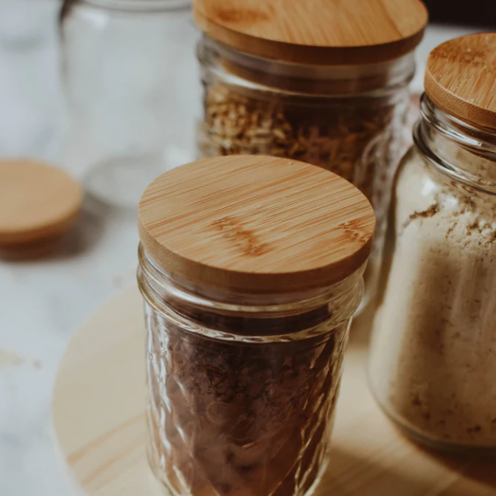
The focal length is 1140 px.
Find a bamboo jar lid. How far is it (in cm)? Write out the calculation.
Position in the image: (256, 224)
Edge pixels: (139, 217), (372, 231)
Apparent span = √((372 - 139)² + (231 - 217)²) = 233 px
Physical span ≈ 7.3 cm
Distance = focal length · physical span / apparent span = 1140 · 7.3 / 233 = 35.7 cm
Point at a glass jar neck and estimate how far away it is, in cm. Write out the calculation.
Position in the image: (249, 303)
Edge pixels: (141, 291), (355, 309)
Apparent span = √((355 - 141)² + (309 - 291)²) = 215 px
Physical span ≈ 6.6 cm
Distance = focal length · physical span / apparent span = 1140 · 6.6 / 215 = 35.0 cm
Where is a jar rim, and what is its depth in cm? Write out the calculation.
Position in the image: (247, 298)
Edge pixels: (140, 282), (352, 290)
Apparent span = √((352 - 140)² + (290 - 282)²) = 212 px
Physical span ≈ 6.5 cm
Distance = focal length · physical span / apparent span = 1140 · 6.5 / 212 = 35.0 cm
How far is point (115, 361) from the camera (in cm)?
47.1
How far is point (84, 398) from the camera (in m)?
0.450
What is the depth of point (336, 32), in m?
0.432
